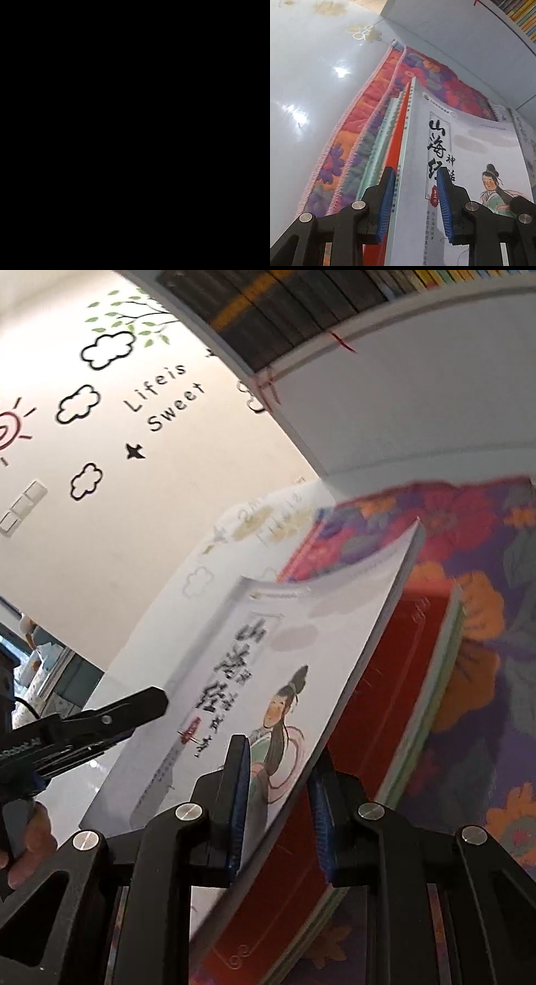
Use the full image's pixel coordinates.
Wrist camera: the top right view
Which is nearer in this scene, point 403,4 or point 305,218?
point 305,218

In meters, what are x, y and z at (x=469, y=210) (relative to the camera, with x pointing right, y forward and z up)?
(0.029, 0.071, -0.036)

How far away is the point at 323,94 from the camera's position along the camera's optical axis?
0.197m

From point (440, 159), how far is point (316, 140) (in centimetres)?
12.3

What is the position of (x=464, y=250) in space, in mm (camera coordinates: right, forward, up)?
(50, 122, -102)

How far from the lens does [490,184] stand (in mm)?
161

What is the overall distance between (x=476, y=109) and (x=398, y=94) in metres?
0.171

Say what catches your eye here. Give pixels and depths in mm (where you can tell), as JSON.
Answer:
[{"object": "red-covered book", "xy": [393, 165]}, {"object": "white bookshelf", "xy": [475, 29], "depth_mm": 349}]

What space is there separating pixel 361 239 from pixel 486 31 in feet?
1.506

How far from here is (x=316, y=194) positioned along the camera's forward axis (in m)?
0.141

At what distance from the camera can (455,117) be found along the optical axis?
0.633 ft

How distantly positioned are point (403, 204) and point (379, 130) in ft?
0.334

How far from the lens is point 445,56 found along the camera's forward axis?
414 mm

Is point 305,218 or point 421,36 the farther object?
point 421,36

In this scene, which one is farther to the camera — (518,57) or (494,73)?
(494,73)

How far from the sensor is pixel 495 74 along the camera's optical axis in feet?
1.406

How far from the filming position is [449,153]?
0.159m

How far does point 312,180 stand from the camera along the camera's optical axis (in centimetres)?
14.6
